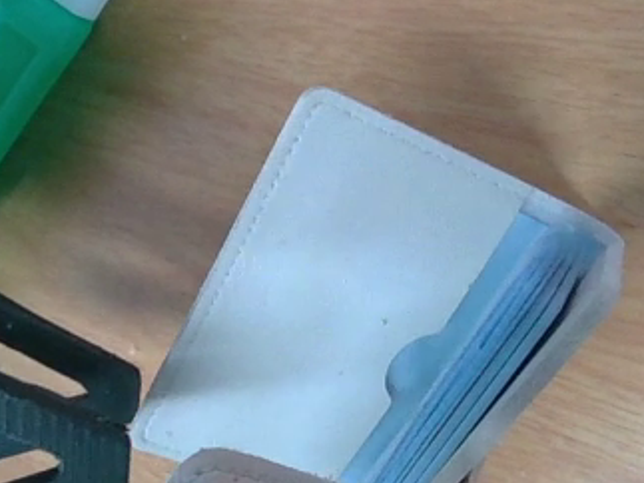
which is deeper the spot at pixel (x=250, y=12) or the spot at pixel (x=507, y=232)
That's the spot at pixel (x=250, y=12).

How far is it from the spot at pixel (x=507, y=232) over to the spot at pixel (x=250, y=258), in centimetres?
That's roughly 5.7 centimeters.

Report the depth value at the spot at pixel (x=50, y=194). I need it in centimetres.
The camera is 30.2 centimeters from the spot at pixel (x=50, y=194).

